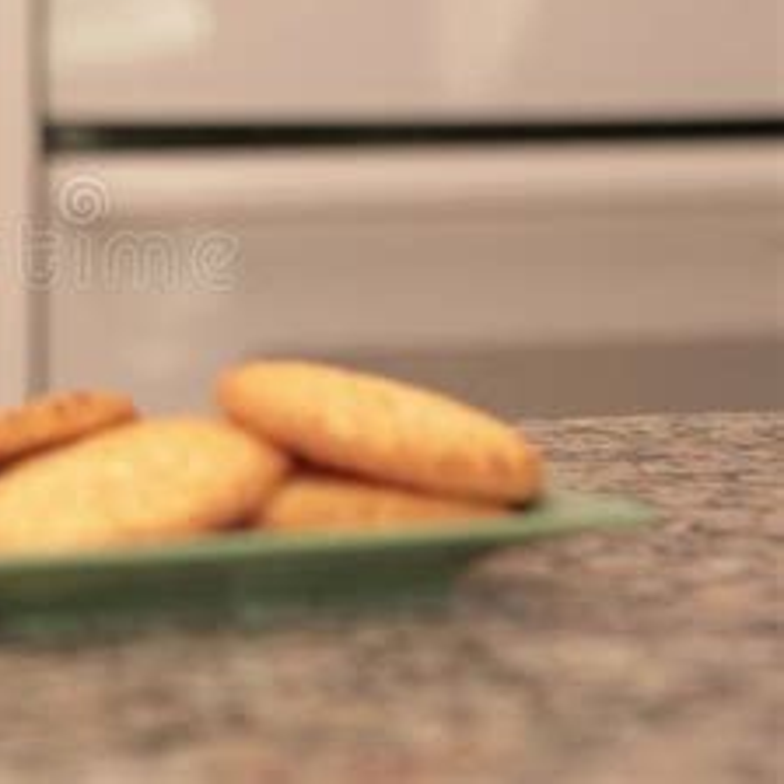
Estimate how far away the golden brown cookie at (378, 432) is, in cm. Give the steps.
Edge pixels: (216, 389), (544, 471)
Physical span ≈ 6.0 cm
Apparent span = √((544 - 216)² + (471 - 389)²) = 338 px
Focal length ≈ 4810 px
Depth = focal length × physical span / apparent span = 4810 × 6.0 / 338 = 85.4 cm
